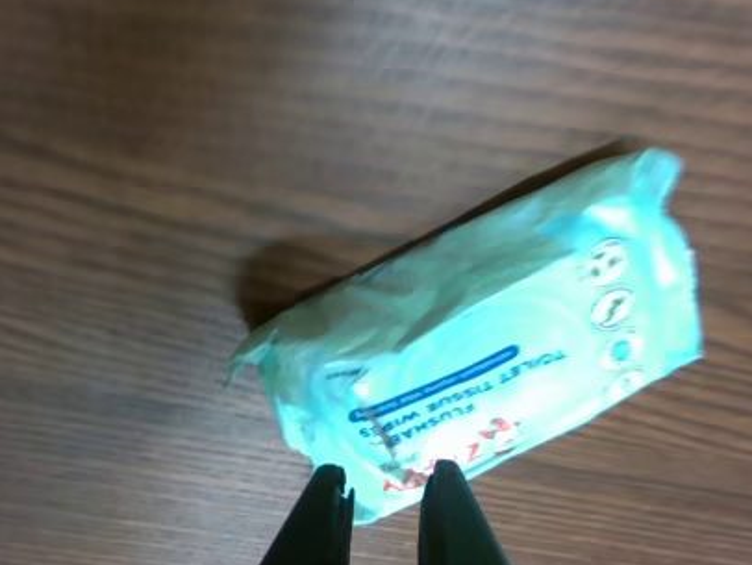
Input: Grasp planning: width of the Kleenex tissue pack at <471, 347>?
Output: 6.5 cm
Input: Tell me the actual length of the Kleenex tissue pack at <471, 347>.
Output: 12.0 cm
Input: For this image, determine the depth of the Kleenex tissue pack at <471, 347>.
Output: 15.6 cm
